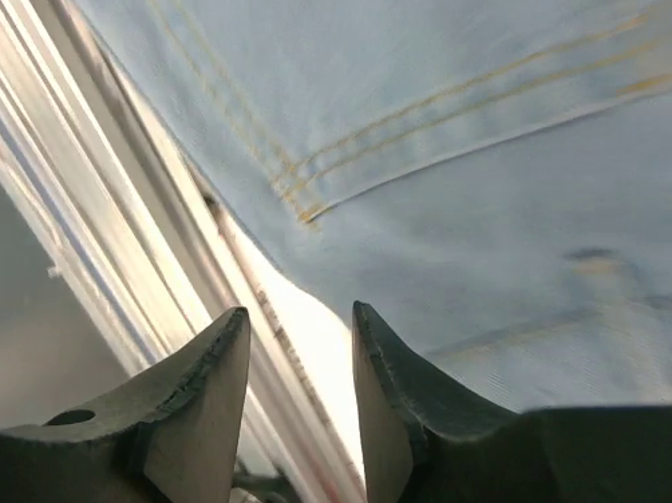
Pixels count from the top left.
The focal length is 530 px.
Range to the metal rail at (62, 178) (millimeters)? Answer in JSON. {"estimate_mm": 255}
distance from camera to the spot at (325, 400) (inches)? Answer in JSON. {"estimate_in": 10.2}
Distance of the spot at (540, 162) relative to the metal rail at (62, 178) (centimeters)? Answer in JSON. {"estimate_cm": 21.9}
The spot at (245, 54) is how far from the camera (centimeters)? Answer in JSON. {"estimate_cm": 17.4}
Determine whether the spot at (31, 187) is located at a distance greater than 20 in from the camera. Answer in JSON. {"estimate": false}
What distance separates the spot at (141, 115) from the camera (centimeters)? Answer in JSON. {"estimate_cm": 21.1}
